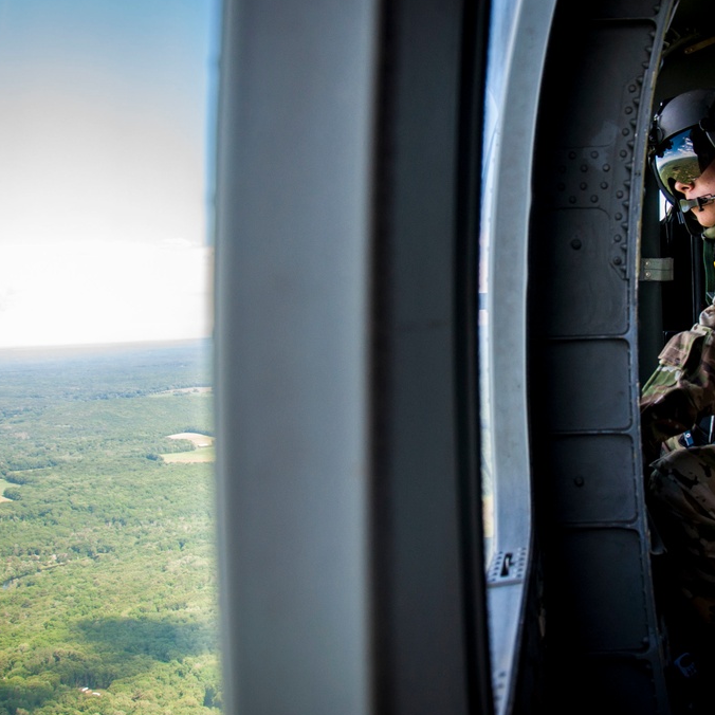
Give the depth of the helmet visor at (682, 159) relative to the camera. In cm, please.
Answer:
165.0 cm
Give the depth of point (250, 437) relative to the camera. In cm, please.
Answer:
67.4 cm
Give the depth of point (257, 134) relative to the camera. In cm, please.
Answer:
67.6 cm
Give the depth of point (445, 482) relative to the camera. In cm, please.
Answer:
69.9 cm
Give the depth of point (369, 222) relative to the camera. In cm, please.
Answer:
68.0 cm
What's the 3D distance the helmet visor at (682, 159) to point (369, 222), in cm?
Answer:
111.2 cm
